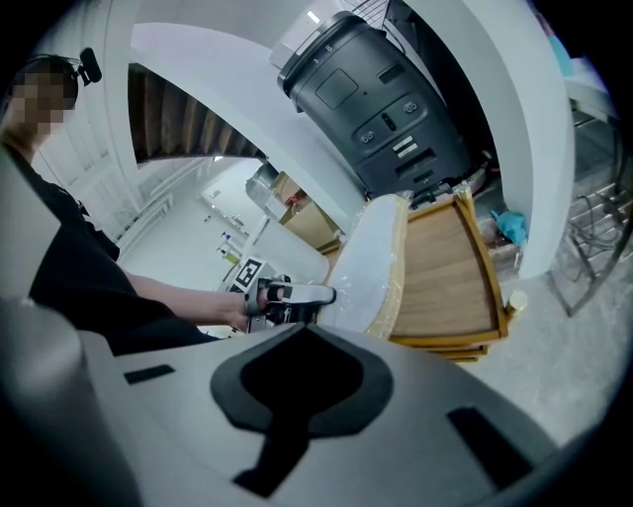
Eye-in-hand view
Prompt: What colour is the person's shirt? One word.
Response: Black

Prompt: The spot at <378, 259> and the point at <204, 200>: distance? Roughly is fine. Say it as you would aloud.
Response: three hundred forty-one centimetres

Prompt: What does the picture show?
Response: A fisheye view of a room where a person in dark clothes holds a device near a white padded object and a wooden panel, with a large dark container behind.

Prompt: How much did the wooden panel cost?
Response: I can't tell its price from the photo.

